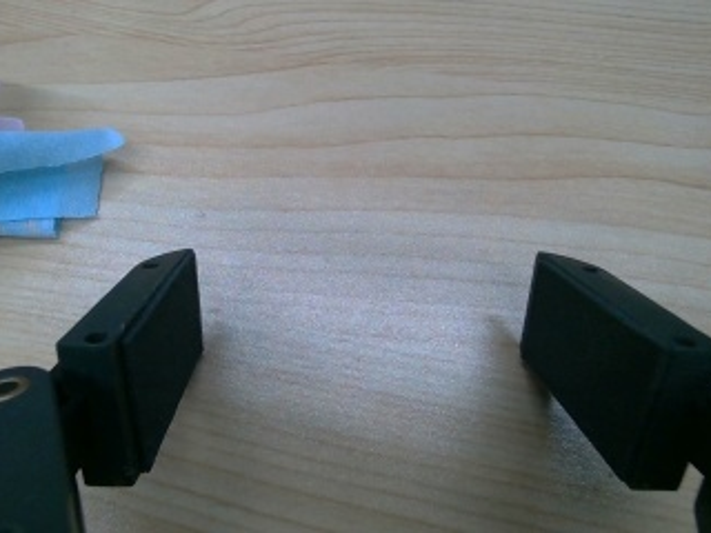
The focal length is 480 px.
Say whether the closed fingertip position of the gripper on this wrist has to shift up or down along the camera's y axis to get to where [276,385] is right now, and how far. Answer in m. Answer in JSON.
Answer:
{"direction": "down", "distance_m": 0.018}

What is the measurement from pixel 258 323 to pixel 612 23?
14.8cm

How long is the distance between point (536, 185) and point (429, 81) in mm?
45

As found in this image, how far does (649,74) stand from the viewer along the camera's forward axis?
14.9 centimetres

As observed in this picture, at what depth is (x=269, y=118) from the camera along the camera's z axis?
0.133 meters

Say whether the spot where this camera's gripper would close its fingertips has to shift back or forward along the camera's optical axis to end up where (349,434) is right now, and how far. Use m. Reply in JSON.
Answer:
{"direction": "back", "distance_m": 0.018}

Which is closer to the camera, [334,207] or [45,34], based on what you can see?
[334,207]

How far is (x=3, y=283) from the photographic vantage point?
0.105m

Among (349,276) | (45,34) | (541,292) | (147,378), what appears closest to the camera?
(147,378)

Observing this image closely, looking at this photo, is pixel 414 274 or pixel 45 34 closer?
pixel 414 274

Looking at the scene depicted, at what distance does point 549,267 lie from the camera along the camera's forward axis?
0.282ft

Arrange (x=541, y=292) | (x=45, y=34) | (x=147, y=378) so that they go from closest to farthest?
(x=147, y=378) → (x=541, y=292) → (x=45, y=34)

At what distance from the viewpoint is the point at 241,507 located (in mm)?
87

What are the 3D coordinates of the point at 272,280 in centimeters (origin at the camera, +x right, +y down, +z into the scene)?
(-1.9, 0.3, 10.9)

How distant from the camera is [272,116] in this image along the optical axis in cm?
13.3

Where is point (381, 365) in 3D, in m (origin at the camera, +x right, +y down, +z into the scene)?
(0.005, 0.021, 0.102)

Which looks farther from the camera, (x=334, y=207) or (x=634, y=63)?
(x=634, y=63)

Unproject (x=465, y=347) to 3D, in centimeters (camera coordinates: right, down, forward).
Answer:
(2.3, 1.7, 10.5)

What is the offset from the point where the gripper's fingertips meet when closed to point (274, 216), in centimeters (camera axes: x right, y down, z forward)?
(-2.1, -1.9, 0.5)

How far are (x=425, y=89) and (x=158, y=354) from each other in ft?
0.355

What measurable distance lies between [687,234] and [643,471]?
0.249 ft

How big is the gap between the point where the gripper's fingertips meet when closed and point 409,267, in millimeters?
13

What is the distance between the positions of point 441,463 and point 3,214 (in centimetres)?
11.2

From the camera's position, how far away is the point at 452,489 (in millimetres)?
91

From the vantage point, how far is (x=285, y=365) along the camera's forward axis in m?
0.100

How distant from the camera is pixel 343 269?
112 millimetres
